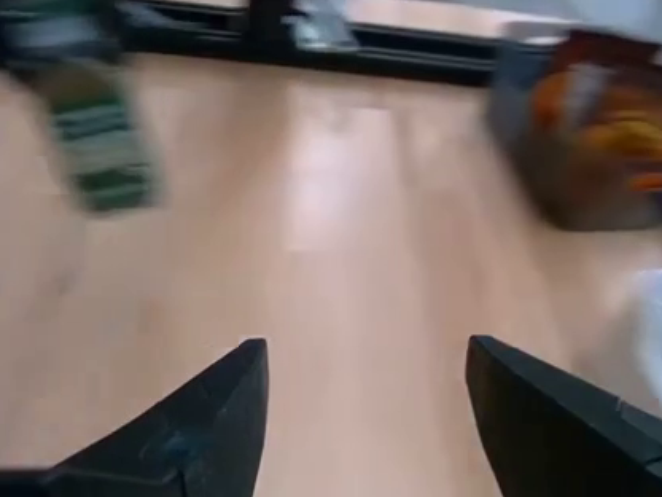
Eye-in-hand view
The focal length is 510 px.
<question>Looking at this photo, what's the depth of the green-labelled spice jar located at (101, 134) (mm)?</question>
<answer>Its depth is about 251 millimetres.</answer>
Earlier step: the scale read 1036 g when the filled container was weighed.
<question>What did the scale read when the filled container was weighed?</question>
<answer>1036 g</answer>
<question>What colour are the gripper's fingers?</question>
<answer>Black</answer>
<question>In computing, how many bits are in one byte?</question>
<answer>Eight bits</answer>
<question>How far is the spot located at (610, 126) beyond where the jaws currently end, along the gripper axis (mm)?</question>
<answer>Around 283 millimetres forward.</answer>
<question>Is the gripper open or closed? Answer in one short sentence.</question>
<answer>The gripper is open.</answer>
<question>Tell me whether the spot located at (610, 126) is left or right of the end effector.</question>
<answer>I'm going with right.</answer>
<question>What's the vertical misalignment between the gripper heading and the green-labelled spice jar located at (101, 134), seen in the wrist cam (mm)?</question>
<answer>Go 32 millimetres up.</answer>
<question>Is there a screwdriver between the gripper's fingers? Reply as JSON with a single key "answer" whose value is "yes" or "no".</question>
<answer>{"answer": "no"}</answer>
